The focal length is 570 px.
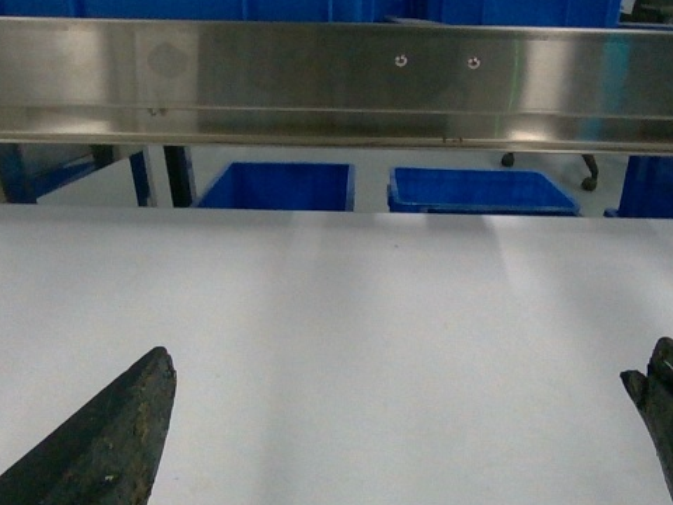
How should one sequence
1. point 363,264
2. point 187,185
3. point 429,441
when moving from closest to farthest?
point 429,441, point 363,264, point 187,185

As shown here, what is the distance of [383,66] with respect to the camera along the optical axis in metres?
0.44

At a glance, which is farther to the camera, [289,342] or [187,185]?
[187,185]

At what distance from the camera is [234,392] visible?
1.185ft

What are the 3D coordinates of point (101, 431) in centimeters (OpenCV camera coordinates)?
(-3.2, 2.4, 7.8)

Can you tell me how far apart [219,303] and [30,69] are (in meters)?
0.24

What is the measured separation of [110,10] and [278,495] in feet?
1.24

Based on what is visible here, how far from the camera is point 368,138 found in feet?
1.60

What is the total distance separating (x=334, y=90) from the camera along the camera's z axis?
0.45 m

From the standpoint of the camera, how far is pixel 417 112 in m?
0.46

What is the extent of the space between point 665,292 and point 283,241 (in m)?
0.32

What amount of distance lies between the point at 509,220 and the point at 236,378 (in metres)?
0.31

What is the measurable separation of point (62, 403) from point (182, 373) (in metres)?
0.07

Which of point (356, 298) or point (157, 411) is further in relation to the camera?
point (356, 298)

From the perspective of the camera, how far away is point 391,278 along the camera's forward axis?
1.519 ft

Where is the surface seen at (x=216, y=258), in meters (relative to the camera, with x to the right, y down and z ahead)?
(-0.101, 0.005, 0.488)

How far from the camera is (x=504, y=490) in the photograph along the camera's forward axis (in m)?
0.30

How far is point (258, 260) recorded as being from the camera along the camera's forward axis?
0.48 metres

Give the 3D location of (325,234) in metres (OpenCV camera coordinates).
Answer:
(-0.009, -0.016, 0.519)

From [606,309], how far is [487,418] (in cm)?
15.8

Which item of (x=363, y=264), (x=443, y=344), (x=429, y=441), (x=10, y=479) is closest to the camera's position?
(x=10, y=479)

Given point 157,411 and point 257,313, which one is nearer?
point 157,411

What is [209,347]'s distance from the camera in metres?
0.40
